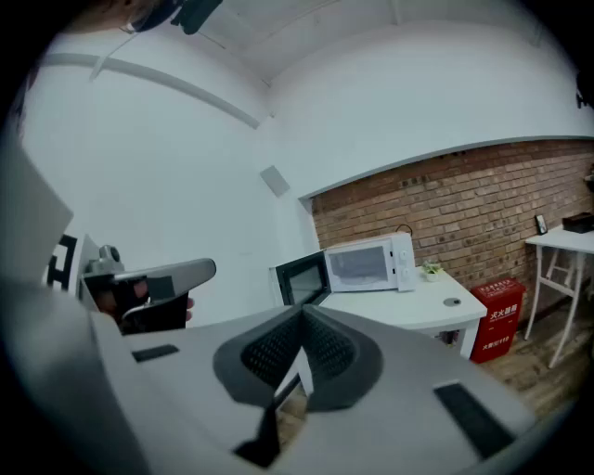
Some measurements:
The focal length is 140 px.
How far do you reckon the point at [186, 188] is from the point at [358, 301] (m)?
0.955

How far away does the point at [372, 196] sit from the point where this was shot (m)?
0.899

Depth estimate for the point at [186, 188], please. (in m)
0.541

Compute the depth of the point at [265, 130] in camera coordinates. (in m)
1.014

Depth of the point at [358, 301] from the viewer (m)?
0.562

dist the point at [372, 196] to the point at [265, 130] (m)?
1.023

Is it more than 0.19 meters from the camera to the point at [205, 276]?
no

